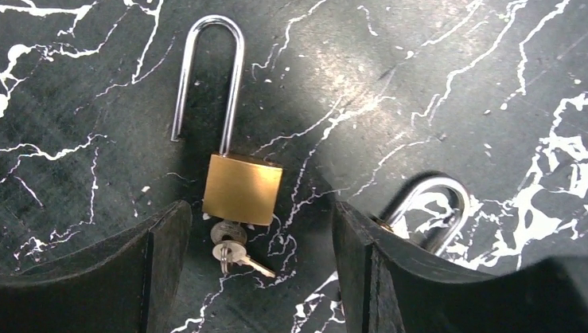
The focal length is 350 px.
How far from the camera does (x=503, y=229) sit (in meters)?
0.167

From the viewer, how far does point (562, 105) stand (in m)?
0.153

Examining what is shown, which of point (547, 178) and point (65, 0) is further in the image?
point (547, 178)

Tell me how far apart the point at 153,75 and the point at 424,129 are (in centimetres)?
11.7

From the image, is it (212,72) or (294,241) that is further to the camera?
(294,241)

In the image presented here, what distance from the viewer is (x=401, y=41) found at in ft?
0.466

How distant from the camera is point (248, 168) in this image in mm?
139

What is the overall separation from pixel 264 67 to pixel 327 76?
2.6cm

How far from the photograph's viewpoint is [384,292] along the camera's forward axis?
7.7 centimetres

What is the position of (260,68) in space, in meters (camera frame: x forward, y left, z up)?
(0.141, 0.014, 0.040)

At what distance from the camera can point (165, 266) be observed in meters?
0.110

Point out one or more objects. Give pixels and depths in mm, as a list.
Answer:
- black marbled table (434, 69): 146 mm
- key (227, 235): 152 mm
- brass padlock (243, 189): 141 mm

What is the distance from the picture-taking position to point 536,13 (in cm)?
14.3

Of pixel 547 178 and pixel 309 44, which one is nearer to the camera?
pixel 309 44

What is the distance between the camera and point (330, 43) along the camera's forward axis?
0.461 ft

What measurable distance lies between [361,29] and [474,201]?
0.093m

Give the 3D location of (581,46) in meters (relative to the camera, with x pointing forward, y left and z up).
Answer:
(0.147, -0.118, 0.049)

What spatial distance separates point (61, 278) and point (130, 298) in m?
0.023
